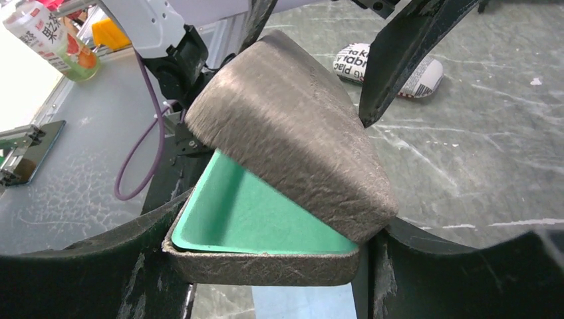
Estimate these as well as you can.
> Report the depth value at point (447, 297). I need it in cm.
About 5.7 centimetres from the camera.
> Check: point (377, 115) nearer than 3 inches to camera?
no
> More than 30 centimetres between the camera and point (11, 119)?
yes
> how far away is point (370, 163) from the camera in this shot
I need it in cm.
Looks like 9.0 centimetres.
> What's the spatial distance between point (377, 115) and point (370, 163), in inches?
Roughly 2.4 inches in a straight line.
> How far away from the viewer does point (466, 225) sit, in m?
0.299 metres.
